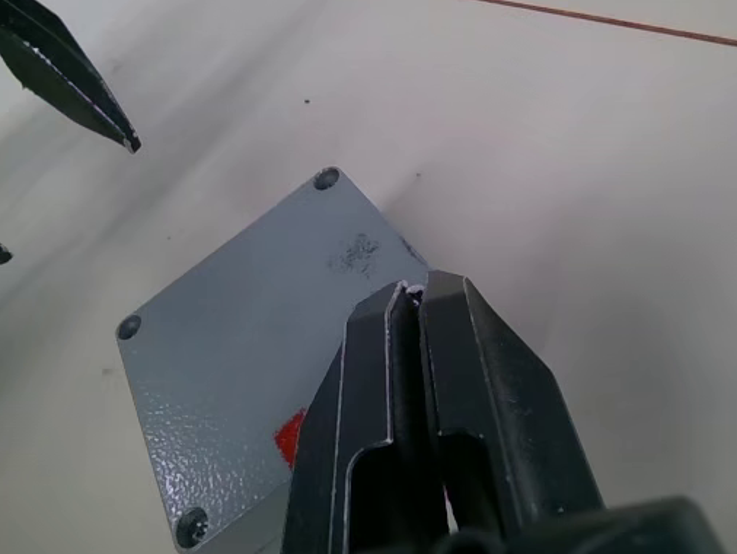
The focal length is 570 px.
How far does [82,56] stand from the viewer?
6.81 inches

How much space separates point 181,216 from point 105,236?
0.044 meters

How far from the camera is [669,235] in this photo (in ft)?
0.571

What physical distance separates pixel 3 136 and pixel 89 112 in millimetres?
273

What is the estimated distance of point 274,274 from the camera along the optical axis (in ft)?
0.455

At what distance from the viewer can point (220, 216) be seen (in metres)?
0.256

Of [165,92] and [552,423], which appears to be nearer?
[552,423]

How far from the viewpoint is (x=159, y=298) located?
151mm

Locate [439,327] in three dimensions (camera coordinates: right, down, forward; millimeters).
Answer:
(10, 7, 78)

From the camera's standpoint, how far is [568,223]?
0.606 feet

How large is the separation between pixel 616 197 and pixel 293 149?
138mm

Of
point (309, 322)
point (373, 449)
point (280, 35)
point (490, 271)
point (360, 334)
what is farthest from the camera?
point (280, 35)

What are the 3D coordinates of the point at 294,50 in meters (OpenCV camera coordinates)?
(-0.039, -0.119, 0.300)

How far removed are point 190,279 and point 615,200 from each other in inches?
5.35

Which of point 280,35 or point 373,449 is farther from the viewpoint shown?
point 280,35

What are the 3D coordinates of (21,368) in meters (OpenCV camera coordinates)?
(-0.152, 0.040, 0.251)

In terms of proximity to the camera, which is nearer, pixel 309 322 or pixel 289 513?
pixel 289 513

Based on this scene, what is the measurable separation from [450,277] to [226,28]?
30.3 centimetres

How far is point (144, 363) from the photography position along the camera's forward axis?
0.452ft

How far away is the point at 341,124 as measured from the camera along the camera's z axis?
249 millimetres

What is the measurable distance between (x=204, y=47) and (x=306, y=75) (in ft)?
0.330

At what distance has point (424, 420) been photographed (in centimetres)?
7.1

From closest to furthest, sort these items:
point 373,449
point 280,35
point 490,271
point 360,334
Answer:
1. point 373,449
2. point 360,334
3. point 490,271
4. point 280,35
